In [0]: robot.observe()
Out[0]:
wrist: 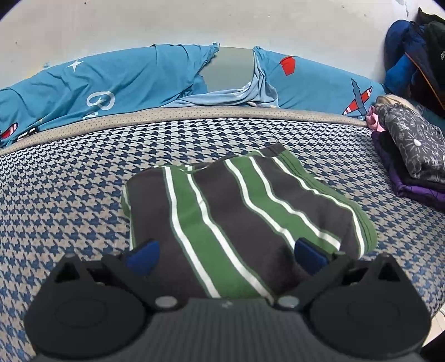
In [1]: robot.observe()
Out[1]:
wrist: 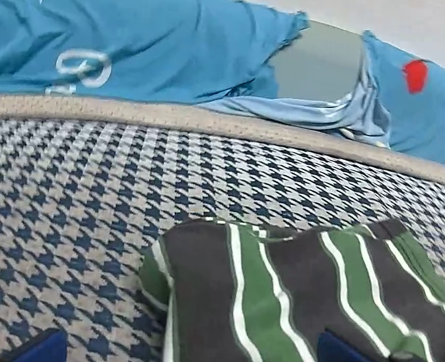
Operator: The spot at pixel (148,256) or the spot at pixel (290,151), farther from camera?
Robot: That's the spot at pixel (290,151).
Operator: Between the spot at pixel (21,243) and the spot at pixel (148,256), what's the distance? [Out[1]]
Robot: 11.2 centimeters or so.
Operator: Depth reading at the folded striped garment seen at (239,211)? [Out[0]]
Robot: The depth is 20.3 centimeters.
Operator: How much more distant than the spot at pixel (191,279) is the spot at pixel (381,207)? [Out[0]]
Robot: About 12.2 centimeters further away.
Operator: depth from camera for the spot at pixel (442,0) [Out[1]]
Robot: Looks like 55.9 centimeters.
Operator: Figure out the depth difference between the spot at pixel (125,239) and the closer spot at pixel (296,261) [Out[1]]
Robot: About 4.1 centimeters.
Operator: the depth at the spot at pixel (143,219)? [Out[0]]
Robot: Roughly 16.8 centimeters.
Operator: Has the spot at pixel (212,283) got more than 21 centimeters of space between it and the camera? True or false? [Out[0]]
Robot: False.
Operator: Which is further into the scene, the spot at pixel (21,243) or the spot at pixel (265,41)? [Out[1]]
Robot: The spot at pixel (265,41).
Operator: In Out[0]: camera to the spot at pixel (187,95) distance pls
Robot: Roughly 43.6 centimeters.
